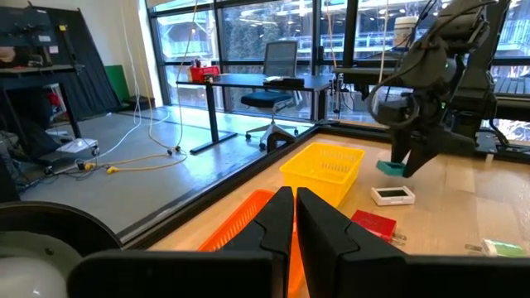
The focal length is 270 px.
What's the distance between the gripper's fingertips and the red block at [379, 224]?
29.7 centimeters
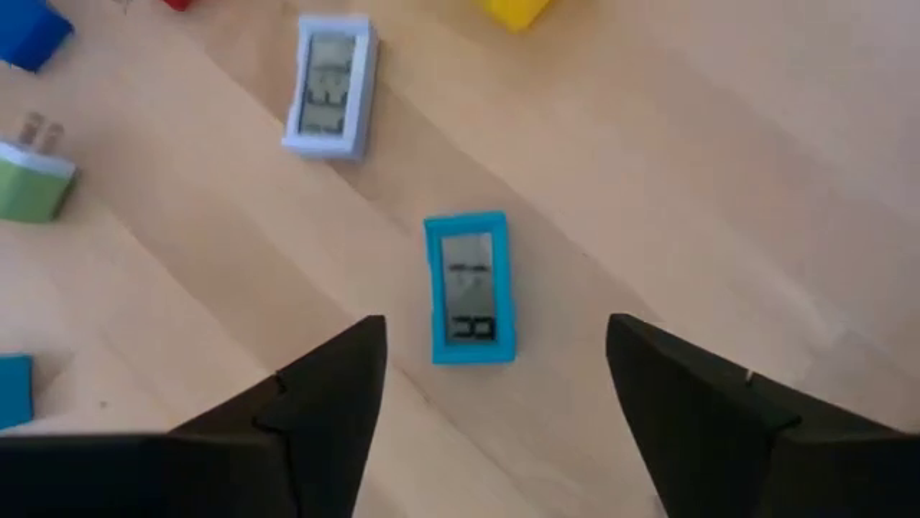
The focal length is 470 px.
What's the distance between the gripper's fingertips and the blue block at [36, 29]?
28.8 centimeters
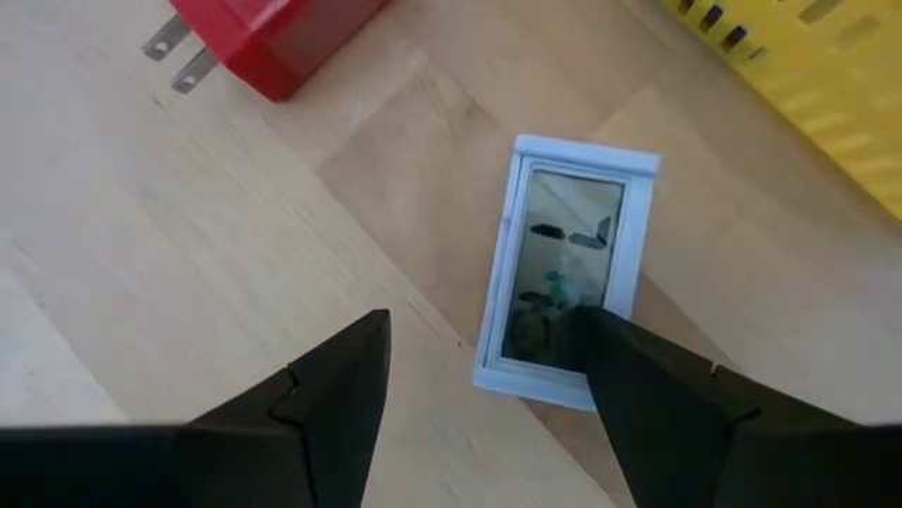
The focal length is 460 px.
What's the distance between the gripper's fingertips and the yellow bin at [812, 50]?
8.5 centimeters
